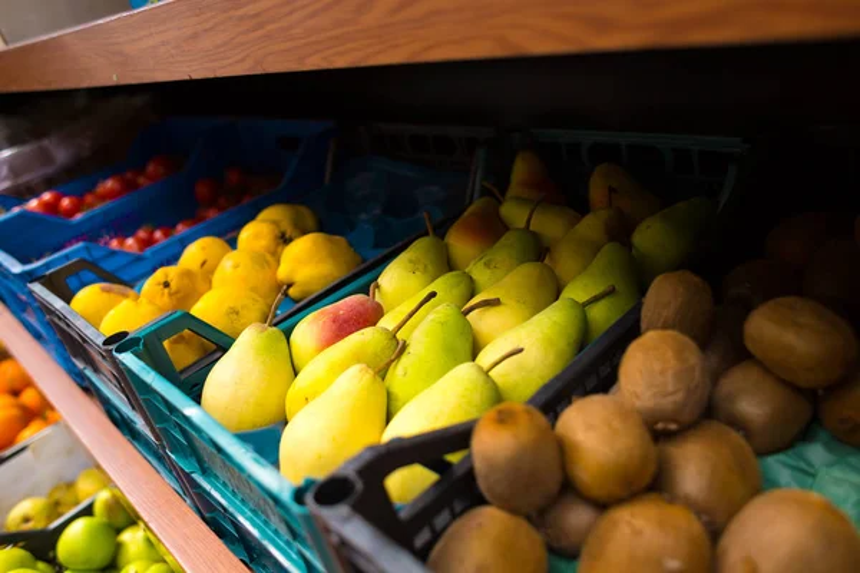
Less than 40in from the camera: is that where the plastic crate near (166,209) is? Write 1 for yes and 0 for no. 0
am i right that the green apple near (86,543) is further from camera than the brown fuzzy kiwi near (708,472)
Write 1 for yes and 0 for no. 1
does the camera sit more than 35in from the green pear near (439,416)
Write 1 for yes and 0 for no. 0
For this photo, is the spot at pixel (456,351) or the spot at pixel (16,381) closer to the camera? spot at pixel (456,351)
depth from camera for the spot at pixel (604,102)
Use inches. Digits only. 33.0
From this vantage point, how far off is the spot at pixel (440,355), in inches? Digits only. 23.0
